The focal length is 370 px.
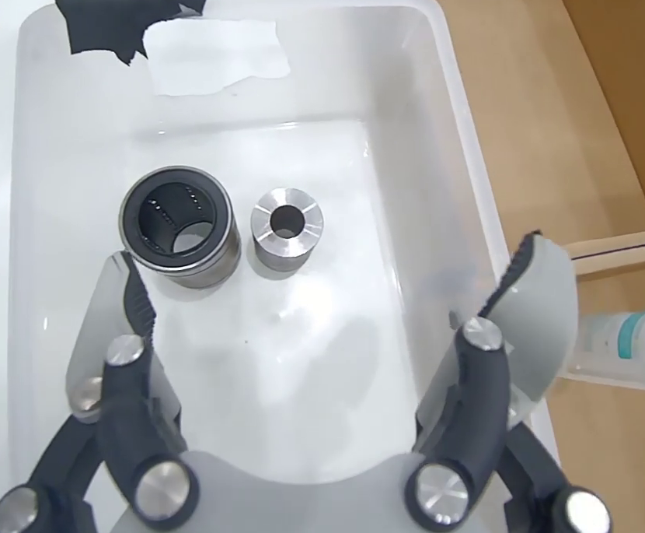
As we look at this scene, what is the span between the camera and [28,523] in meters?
0.07

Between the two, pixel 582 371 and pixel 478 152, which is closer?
pixel 478 152

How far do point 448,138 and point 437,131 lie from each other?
0.035 feet

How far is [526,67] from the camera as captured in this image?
0.29 m

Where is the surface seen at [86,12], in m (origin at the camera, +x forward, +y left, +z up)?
(0.151, 0.105, 0.112)

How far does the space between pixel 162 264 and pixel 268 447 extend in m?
0.13

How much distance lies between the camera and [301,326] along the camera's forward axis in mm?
236

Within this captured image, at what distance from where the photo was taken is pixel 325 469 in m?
0.22

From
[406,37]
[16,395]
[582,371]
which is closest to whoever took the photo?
[16,395]

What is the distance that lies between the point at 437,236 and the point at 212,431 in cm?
16.8

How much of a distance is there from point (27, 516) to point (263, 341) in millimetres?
164

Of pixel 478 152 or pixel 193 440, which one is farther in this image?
pixel 193 440

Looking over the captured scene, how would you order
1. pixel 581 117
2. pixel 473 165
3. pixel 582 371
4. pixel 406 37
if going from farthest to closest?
pixel 581 117 → pixel 582 371 → pixel 406 37 → pixel 473 165

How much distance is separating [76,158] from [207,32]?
102 mm

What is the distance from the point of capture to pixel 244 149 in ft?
0.82

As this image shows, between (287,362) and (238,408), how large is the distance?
0.125 feet

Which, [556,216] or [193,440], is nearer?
[193,440]

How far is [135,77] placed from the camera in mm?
192

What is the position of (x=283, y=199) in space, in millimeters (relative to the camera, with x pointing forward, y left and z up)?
(196, 21, 35)

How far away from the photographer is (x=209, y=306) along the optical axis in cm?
23.1

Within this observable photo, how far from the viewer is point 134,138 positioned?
0.24 m

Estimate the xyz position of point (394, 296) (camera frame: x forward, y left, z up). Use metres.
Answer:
(0.246, -0.046, -0.020)

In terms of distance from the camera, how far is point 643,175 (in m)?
0.28
